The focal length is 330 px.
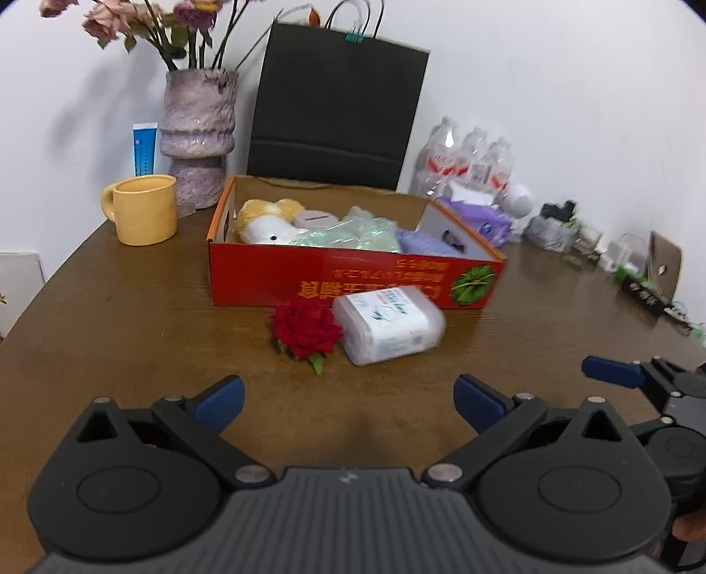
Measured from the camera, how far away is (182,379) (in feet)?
0.745

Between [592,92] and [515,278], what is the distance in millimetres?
632

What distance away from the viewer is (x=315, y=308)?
27.6 cm

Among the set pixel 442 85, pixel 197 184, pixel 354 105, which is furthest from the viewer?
pixel 442 85

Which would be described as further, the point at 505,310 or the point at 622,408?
the point at 505,310

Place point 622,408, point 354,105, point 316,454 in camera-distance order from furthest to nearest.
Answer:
point 354,105
point 622,408
point 316,454

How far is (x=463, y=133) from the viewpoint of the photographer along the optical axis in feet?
2.019

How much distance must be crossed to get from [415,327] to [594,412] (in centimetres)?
20.1

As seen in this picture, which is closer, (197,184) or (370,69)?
(370,69)

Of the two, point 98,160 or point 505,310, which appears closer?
point 505,310

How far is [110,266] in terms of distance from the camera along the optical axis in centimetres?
32.4

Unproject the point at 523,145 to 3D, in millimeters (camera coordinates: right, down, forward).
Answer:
(411, -359, 646)

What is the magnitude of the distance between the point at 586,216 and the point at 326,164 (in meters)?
0.809

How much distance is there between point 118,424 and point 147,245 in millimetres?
391

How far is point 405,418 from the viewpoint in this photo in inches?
9.39

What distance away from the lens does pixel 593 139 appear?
2.124 feet

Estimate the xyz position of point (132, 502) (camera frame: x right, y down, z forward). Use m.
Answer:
(-0.040, 0.038, 0.042)

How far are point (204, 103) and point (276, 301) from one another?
34.1 centimetres

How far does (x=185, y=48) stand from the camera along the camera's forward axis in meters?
0.349

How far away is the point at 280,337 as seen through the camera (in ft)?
0.847

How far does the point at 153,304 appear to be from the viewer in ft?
0.948

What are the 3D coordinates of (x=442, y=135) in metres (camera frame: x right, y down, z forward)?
(0.182, -0.319, 0.577)

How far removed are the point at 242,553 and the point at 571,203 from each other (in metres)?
0.986
